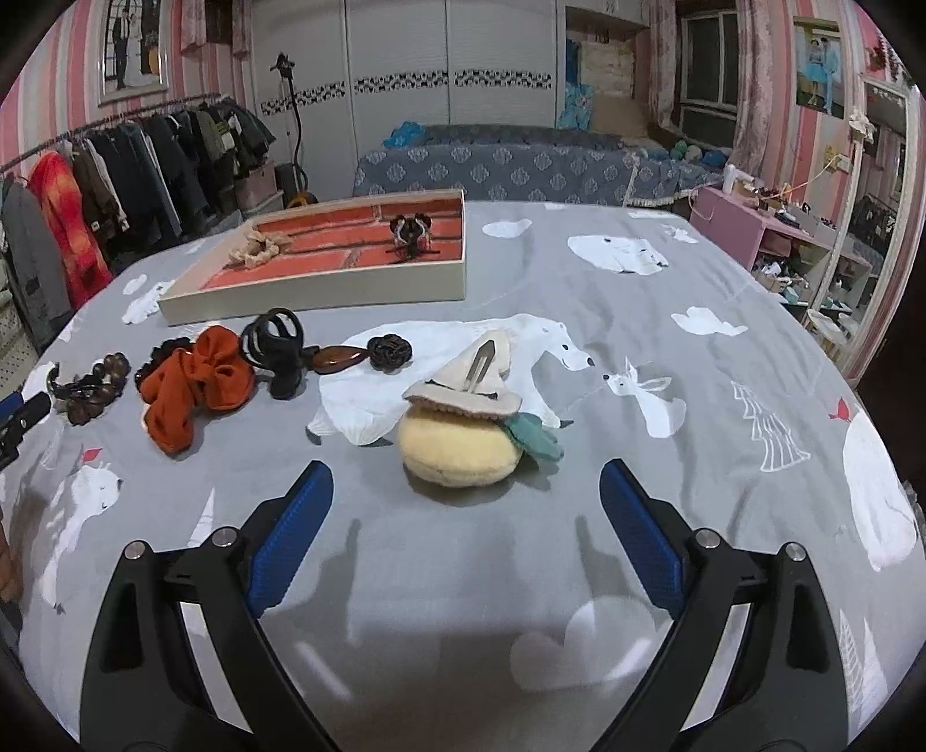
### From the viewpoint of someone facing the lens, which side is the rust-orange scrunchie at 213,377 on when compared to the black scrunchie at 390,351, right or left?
Right

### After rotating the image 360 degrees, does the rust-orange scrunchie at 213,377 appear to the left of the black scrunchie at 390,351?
Yes

